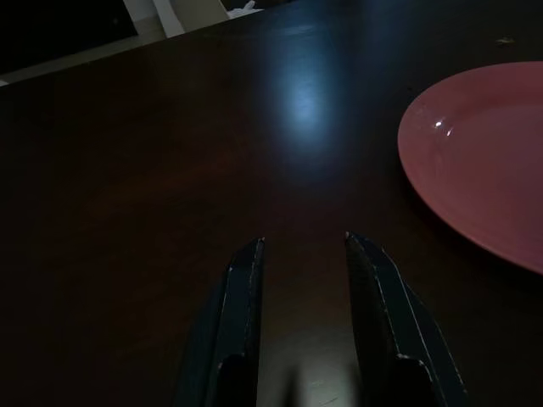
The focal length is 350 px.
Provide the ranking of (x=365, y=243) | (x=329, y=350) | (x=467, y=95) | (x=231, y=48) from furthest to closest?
(x=231, y=48) → (x=467, y=95) → (x=329, y=350) → (x=365, y=243)

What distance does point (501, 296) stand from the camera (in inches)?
6.68

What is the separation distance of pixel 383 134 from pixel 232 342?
9.05 inches

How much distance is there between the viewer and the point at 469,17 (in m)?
0.362

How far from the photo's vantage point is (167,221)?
0.234 metres

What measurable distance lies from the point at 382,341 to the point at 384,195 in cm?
16.3

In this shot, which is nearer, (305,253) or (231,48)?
(305,253)

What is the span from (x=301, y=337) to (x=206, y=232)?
9.1 centimetres

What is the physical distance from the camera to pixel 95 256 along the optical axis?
22.2 centimetres

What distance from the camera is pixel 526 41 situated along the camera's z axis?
318 mm

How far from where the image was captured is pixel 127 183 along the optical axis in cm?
26.5

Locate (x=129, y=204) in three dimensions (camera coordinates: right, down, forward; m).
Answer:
(-0.105, 0.001, 0.249)

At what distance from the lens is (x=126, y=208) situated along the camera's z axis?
0.248 meters

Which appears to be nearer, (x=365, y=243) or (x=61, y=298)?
(x=365, y=243)

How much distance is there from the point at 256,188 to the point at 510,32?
29.7 cm

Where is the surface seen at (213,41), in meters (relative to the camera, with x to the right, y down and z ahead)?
(-0.073, -0.193, 0.412)

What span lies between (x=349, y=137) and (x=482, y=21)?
22.4 centimetres

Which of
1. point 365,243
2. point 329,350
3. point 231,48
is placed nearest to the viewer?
point 365,243

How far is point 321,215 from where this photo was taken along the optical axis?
8.68 inches

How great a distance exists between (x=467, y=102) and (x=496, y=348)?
181 millimetres

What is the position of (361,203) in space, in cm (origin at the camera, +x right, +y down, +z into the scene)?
(5.6, 0.0, 22.2)

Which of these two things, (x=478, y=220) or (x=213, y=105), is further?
(x=213, y=105)

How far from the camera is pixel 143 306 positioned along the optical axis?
0.639ft
